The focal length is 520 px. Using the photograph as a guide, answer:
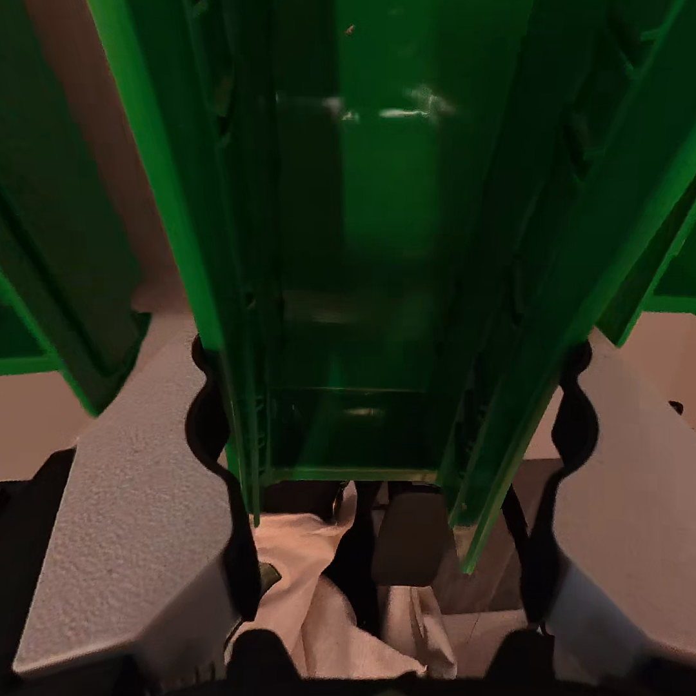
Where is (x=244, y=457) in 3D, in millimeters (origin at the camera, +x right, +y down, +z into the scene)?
(-32, 36, 169)

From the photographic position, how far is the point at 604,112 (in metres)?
0.108

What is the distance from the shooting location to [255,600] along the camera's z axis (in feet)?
0.269

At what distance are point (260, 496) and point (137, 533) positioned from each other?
0.468ft

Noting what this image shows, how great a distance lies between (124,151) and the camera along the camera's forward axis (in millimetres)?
308

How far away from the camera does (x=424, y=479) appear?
0.241 meters

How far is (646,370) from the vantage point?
1.414ft

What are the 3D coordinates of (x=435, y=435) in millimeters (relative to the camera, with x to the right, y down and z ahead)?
(42, 41, 237)

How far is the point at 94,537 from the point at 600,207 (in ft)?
0.360

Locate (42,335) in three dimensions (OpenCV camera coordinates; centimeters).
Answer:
(-12.4, -0.4, 22.6)

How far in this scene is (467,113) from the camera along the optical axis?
169 millimetres

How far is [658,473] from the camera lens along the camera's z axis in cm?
7.7

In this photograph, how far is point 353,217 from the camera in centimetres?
19.6

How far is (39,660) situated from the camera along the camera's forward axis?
0.199 feet
